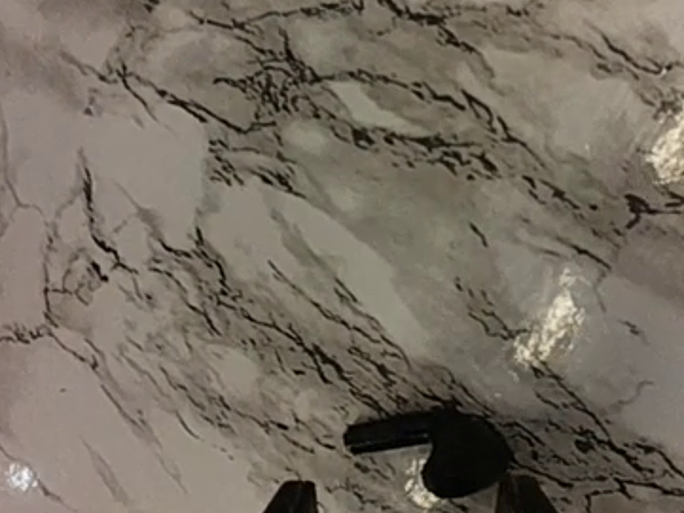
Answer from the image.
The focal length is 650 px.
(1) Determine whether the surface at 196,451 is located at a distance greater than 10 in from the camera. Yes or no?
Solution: No.
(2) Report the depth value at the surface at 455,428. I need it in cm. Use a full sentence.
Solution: The estimated depth of the surface at 455,428 from the camera is 12.0 cm.
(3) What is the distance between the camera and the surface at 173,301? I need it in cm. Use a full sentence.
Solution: The surface at 173,301 is at a depth of 14.8 cm.
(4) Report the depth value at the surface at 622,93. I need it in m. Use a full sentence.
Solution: The surface at 622,93 is at a depth of 0.106 m.
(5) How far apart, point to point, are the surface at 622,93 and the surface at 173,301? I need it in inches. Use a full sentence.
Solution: The straight-line distance between the surface at 622,93 and the surface at 173,301 is 4.2 in.
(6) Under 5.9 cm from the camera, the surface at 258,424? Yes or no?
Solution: No.
